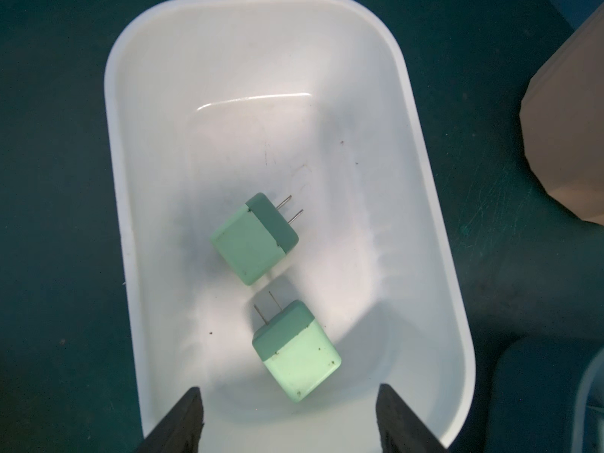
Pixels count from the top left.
<question>Camera distance of the white storage box at (116,157)?</question>
<answer>11.8 cm</answer>
<question>Camera distance of point (21,422)?</question>
<answer>14.5 cm</answer>
<question>Camera distance of point (285,413)?</question>
<answer>16.6 cm</answer>
<question>Camera distance of point (394,59)?</question>
<answer>15.4 cm</answer>
